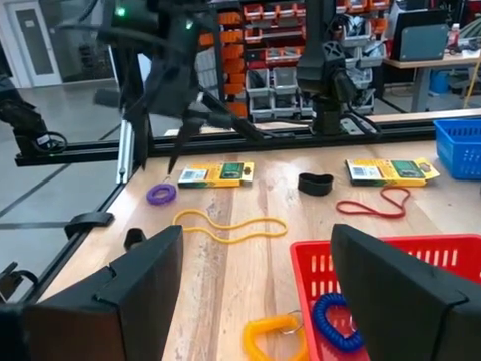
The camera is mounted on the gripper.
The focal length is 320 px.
The red basket located at (x=465, y=254) within 0.1 meters of the fingers' ends? Answer in JSON. -> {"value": false}
Give the sideways, vertical and forward/back distances from the fingertips to the blue coil located at (x=349, y=344). Give it in meters. Answer in JSON. Positive means right and up and forward. -> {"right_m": 0.079, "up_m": -0.136, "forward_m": 0.081}
